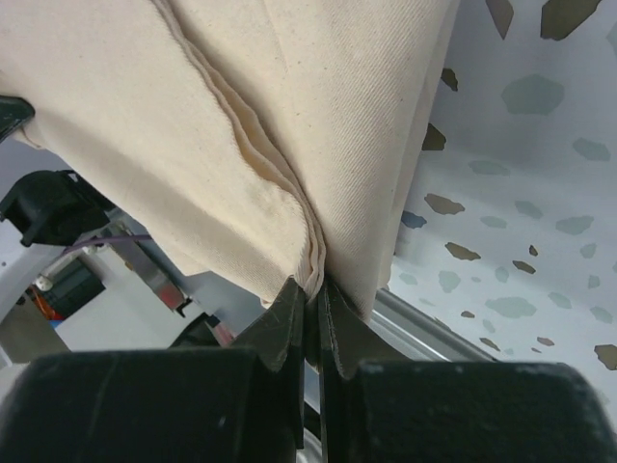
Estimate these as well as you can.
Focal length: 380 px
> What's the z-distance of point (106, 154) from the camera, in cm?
Approximately 22.8 centimeters.
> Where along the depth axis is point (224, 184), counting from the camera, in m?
Approximately 0.163 meters.
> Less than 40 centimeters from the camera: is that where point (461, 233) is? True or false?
True.
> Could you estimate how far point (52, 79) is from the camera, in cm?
Approximately 22.2 centimeters.
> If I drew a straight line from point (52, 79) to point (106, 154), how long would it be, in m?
Approximately 0.053 meters.
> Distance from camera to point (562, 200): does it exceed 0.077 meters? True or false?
True.
